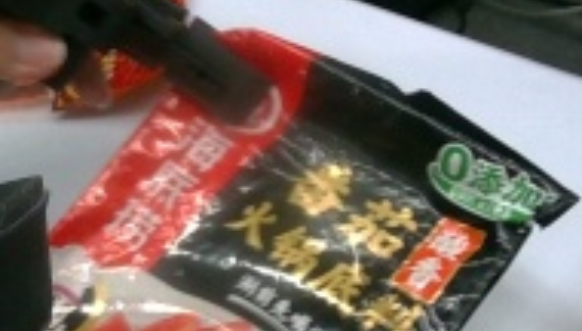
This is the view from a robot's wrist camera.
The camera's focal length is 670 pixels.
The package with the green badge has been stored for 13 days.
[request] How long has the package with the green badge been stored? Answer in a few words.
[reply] 13 days
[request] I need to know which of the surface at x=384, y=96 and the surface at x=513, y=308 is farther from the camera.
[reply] The surface at x=513, y=308.
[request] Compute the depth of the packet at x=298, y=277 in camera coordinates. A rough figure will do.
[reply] About 0.24 meters.
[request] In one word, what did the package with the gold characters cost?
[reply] Unknown
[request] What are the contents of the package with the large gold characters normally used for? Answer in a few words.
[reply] Making tomato hot pot broth
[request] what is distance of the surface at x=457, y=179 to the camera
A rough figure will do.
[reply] About 0.24 meters.
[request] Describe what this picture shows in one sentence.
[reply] A shiny red and black food packet with gold Chinese characters lies on a white surface, with a black gripper over its top left and a person's fingers nearby.
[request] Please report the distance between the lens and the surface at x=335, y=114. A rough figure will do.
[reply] About 0.25 meters.
